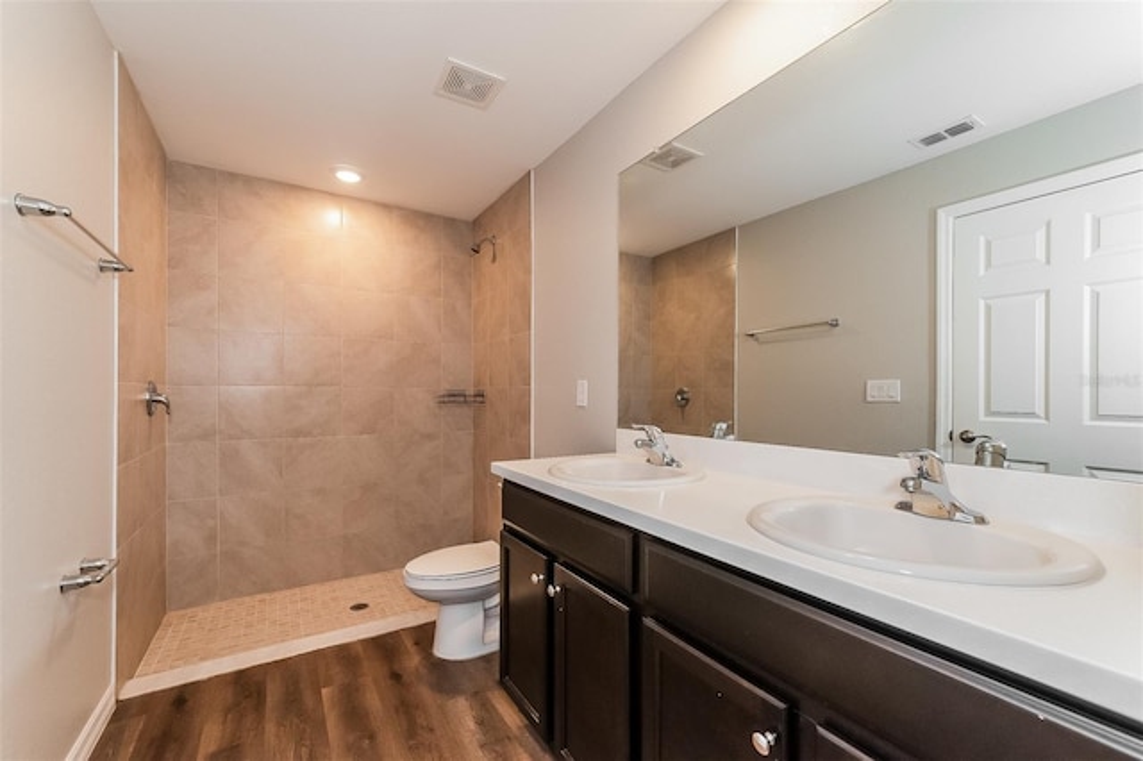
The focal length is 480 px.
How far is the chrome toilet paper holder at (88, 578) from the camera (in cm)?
134.0
